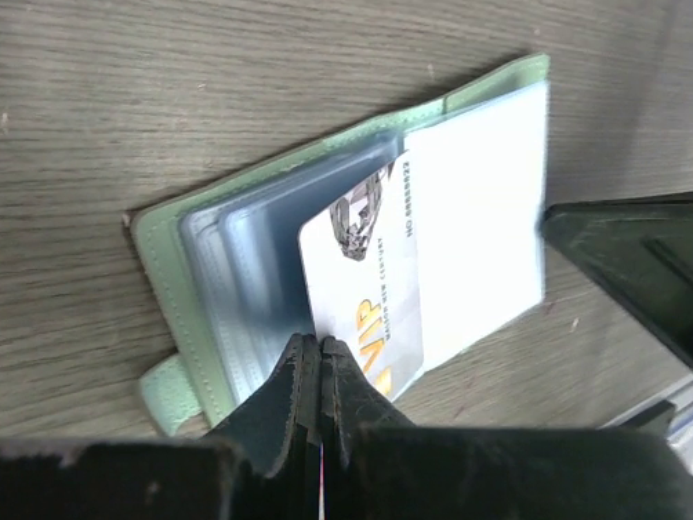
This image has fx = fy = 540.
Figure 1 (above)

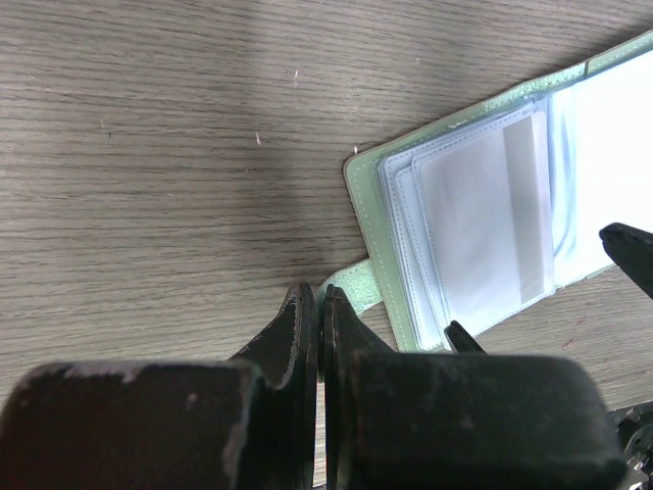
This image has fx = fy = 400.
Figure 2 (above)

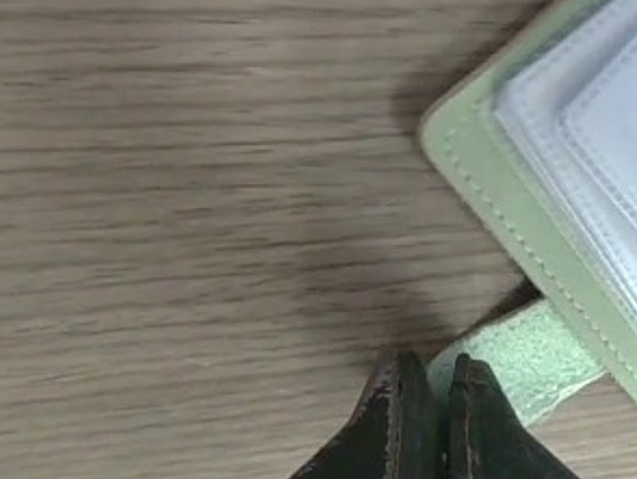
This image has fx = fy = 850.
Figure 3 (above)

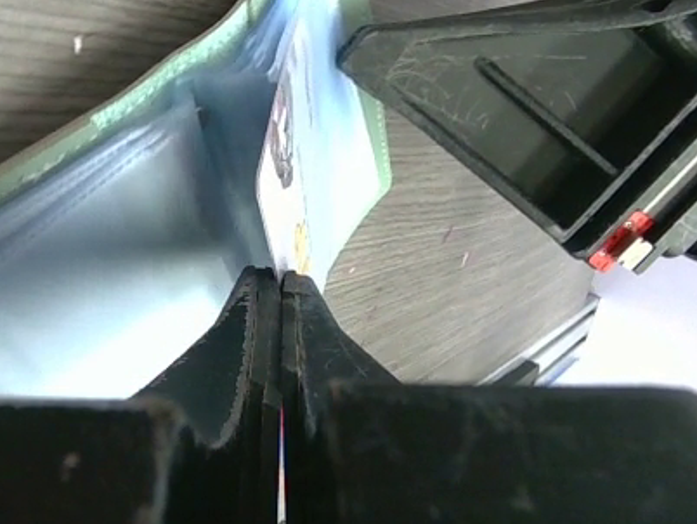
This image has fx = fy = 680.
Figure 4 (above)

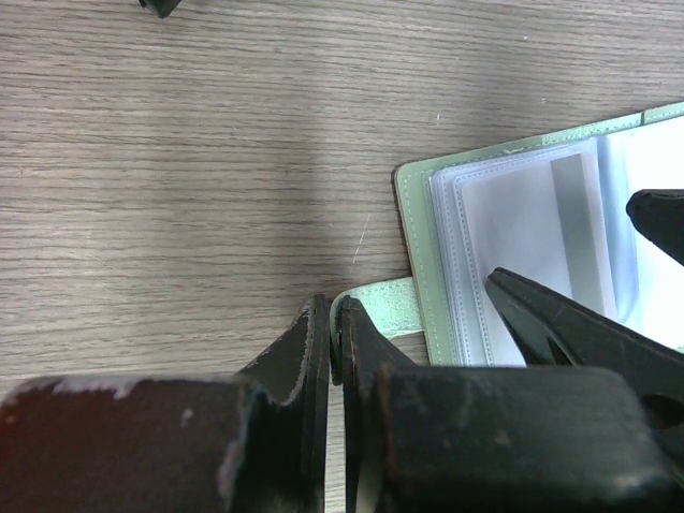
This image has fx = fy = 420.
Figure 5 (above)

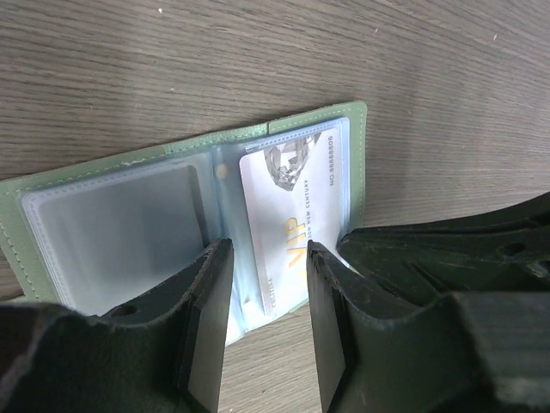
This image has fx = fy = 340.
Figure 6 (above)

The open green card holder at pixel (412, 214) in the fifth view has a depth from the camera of 6.1 inches.
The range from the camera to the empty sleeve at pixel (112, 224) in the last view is 4.9 inches.
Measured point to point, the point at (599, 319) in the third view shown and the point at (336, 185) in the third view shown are 2.0 inches apart.
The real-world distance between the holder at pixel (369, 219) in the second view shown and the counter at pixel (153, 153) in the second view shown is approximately 3.1 inches.
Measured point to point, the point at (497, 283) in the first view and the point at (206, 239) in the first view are 5.0 inches apart.
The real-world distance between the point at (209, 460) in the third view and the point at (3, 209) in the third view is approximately 2.2 inches.
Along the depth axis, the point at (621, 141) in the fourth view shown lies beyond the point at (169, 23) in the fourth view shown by 2.0 inches.
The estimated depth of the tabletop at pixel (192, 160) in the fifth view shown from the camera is 5.4 inches.
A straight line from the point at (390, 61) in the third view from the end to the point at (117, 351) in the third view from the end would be 3.9 inches long.
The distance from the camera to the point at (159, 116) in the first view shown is 5.0 inches.
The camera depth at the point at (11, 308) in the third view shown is 5.5 inches.
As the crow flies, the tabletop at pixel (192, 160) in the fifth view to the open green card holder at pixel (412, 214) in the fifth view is 3.1 inches.
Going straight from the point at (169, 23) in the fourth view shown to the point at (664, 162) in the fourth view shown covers 5.3 inches.
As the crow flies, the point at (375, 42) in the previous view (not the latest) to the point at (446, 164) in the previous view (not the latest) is 1.9 inches.
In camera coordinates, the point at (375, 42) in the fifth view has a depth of 5.7 inches.
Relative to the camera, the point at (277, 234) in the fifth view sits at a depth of 5.8 inches.
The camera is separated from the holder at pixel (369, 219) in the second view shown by 6.0 inches.
